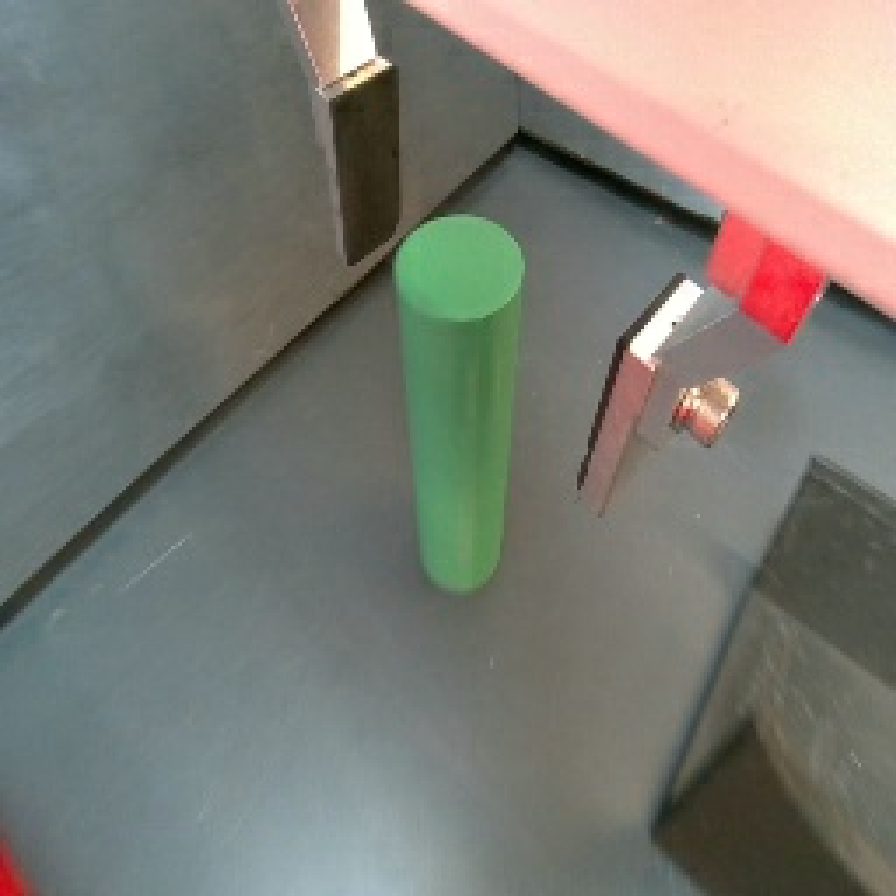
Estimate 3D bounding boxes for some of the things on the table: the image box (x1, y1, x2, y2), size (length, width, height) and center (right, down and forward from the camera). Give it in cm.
green cylinder: [396, 214, 525, 595]; [3.0, 3.0, 10.0]; [0.4, -0.2, 17.5] cm

